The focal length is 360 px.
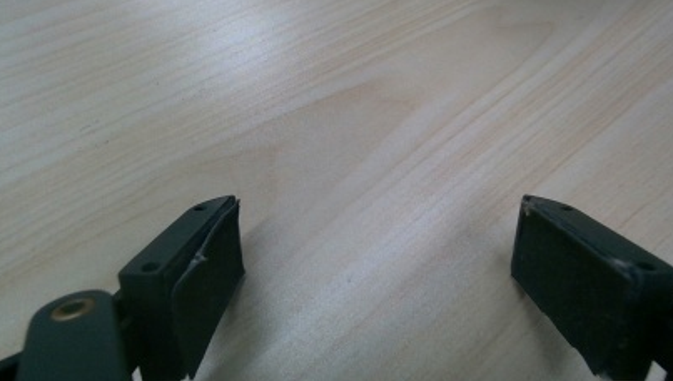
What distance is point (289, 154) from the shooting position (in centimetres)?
12.5

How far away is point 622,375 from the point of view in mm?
63

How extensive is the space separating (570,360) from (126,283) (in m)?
0.107

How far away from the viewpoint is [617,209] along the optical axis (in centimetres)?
11.4

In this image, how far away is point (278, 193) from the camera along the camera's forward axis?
4.64 inches

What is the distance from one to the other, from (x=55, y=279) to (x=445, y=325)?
111 mm

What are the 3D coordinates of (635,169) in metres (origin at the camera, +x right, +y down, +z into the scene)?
(0.103, -0.007, 0.122)

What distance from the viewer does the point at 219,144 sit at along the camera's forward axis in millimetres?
127

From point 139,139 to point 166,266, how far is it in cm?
8.3

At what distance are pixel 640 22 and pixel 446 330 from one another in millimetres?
166

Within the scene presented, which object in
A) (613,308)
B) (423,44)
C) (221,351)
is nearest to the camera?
(613,308)

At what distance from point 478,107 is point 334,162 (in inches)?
2.33

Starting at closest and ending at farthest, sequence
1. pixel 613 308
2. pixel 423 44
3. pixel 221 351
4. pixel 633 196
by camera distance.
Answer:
pixel 613 308, pixel 221 351, pixel 633 196, pixel 423 44

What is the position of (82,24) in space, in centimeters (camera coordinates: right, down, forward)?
(-11.0, -7.2, 15.8)

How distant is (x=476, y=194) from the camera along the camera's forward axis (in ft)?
0.384

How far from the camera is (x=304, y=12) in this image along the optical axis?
162 millimetres

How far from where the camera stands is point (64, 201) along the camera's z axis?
117 millimetres

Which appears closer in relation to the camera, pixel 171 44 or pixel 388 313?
pixel 388 313

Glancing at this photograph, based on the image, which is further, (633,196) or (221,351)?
(633,196)

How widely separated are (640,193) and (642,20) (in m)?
0.094

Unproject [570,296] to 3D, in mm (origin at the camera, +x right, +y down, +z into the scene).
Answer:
(47, 22, 72)

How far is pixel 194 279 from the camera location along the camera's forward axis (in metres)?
0.069

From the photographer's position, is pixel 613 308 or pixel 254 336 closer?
pixel 613 308
